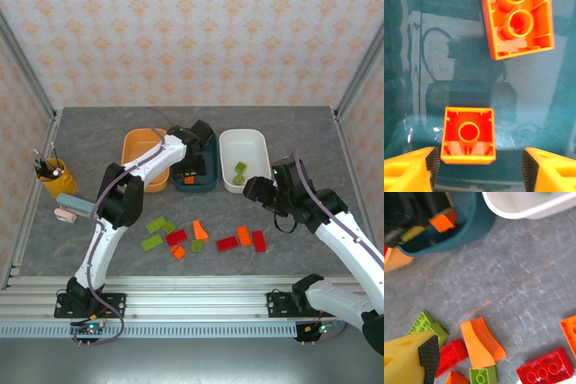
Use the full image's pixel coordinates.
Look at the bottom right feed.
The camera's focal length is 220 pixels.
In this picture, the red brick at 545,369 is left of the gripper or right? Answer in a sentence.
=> To reach the red brick at 545,369, the hand has to go right.
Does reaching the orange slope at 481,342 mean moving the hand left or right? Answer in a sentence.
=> For alignment with the orange slope at 481,342, the direction of travel is left.
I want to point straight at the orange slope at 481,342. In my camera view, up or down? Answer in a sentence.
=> In the camera picture, the vertical way to aim at the orange slope at 481,342 is down.
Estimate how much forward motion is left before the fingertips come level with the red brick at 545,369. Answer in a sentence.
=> The axial distance from the jaws to the red brick at 545,369 is 4.3 inches.
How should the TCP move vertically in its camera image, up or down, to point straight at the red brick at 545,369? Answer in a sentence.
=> Judging by the wrist camera, the tool tip reaches alignment with the red brick at 545,369 by moving down.
